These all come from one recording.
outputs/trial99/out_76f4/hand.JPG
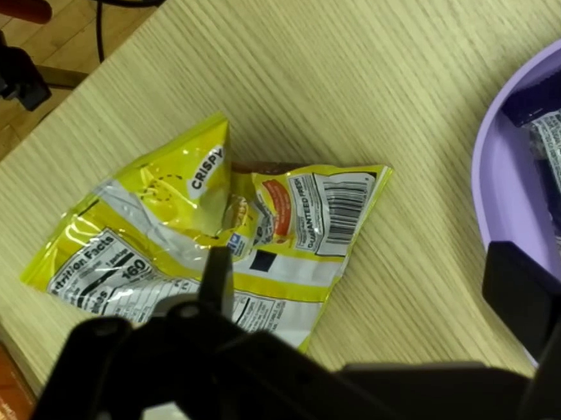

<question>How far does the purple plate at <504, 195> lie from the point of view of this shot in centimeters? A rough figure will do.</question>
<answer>24</answer>
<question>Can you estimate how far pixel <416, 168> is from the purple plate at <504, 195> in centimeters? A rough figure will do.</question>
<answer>5</answer>
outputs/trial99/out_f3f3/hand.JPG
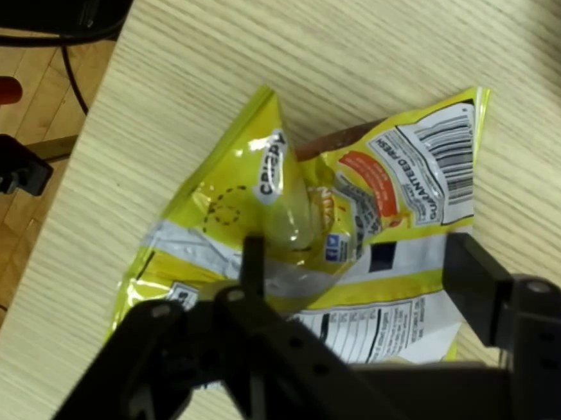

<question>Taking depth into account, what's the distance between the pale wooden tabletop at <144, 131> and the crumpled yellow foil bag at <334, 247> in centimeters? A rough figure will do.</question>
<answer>11</answer>
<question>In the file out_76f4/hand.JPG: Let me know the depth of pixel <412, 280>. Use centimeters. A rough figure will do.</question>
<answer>26</answer>
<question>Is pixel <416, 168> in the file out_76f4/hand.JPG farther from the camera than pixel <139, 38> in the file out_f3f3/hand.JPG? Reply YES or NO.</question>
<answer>YES.</answer>
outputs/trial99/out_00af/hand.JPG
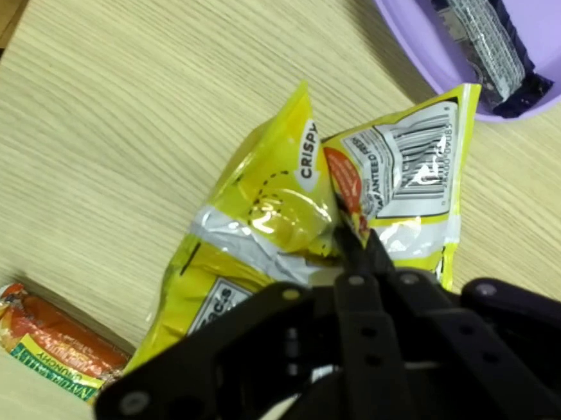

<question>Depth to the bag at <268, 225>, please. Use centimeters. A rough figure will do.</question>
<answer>16</answer>
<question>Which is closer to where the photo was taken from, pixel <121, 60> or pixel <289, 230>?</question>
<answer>pixel <289, 230></answer>
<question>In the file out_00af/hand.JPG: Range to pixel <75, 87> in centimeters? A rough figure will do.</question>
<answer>30</answer>
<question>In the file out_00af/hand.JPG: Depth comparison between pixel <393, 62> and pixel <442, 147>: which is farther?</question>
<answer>pixel <393, 62></answer>
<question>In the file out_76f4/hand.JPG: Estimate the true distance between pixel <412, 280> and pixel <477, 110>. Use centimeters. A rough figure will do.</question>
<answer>9</answer>
